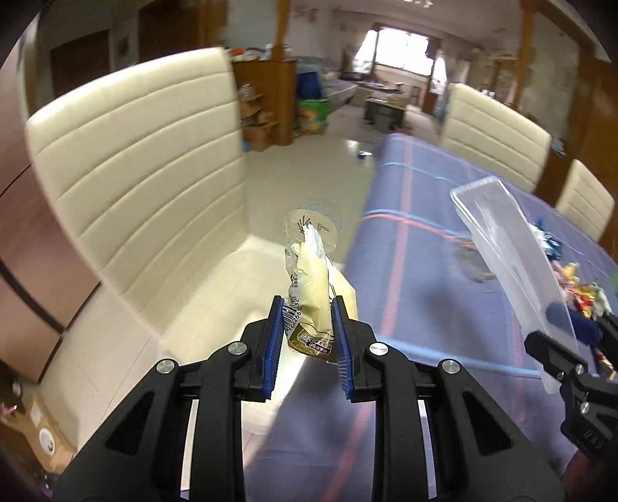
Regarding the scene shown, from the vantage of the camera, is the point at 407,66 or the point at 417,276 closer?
the point at 417,276

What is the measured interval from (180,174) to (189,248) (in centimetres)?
15.3

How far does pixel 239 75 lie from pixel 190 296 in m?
2.177

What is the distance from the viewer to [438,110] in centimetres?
410.0

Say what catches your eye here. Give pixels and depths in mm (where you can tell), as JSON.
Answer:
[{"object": "cream ribbed upholstered chair", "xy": [147, 185], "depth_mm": 298}, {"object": "crumpled clear-and-yellow plastic food wrapper", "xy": [309, 278]}]

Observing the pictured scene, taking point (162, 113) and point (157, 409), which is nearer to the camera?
point (157, 409)

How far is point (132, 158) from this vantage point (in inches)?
10.08

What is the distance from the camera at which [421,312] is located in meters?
0.191

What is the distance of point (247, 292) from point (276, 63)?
2.003 m

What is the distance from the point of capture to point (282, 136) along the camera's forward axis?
6.923 ft

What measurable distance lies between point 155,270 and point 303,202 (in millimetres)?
1269

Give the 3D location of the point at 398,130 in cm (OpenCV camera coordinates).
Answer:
(120.8, -157.0, 275.1)

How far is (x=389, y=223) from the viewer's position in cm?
27.2

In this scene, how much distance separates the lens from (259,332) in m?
0.092

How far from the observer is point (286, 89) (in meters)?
1.783

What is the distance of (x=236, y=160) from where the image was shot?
469 mm

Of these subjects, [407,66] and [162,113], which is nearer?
[162,113]

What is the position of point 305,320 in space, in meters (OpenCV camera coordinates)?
(-0.001, 0.034, 0.109)
